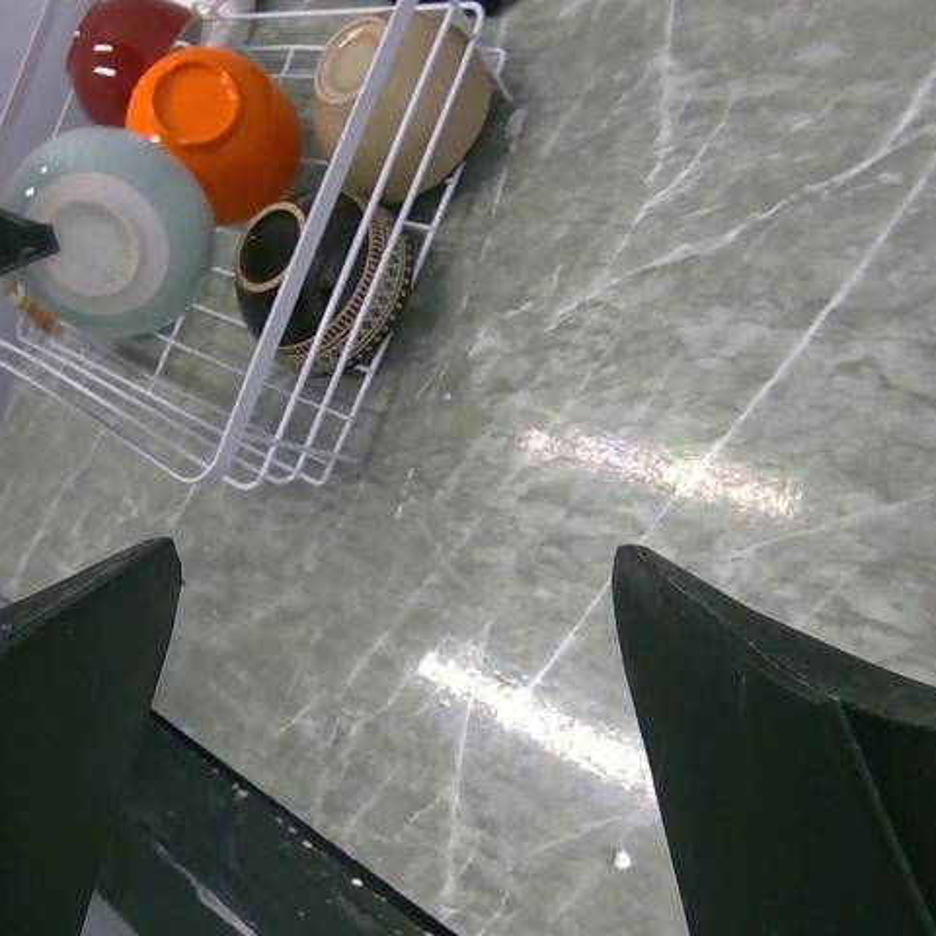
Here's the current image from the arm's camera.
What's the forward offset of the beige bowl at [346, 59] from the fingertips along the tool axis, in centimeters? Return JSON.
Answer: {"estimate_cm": 36}
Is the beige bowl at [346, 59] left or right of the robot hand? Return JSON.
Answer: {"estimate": "left"}
